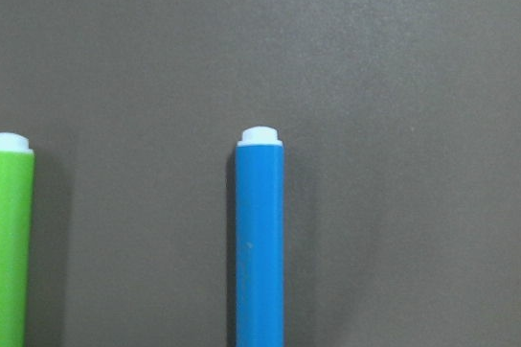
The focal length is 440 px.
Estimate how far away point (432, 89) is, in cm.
15.6
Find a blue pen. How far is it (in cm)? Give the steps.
Position in the image: (260, 152)
Endpoints: (237, 267), (282, 267)
Size in the image = 282 - 237 = 45 px
Physical size ~ 1.5 cm
Depth = focal length * physical size / size in the image = 440 * 1.5 / 45 = 14.7 cm
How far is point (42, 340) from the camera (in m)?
0.152
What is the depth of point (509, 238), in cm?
15.6
